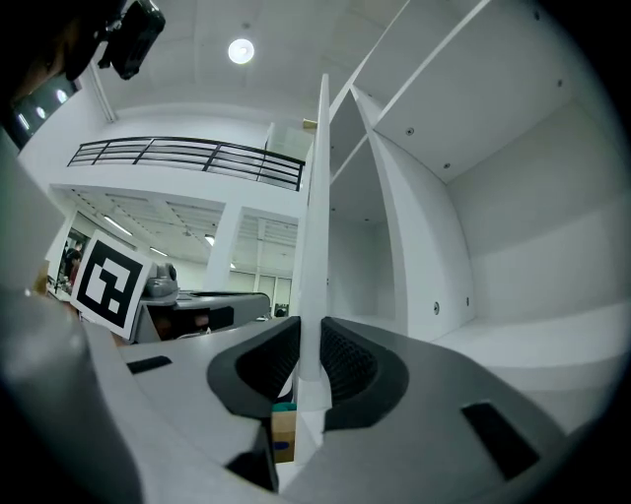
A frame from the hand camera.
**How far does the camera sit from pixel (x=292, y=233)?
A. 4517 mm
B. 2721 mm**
B.

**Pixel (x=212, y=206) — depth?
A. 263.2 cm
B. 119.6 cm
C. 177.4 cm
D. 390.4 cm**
C.

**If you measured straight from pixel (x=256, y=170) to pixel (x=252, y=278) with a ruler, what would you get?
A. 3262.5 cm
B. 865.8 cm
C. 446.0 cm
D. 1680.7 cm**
C.

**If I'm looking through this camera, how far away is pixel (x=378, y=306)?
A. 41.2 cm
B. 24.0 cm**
A.

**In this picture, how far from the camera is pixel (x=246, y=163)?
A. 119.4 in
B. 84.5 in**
B.

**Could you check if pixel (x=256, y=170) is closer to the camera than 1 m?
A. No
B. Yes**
A.

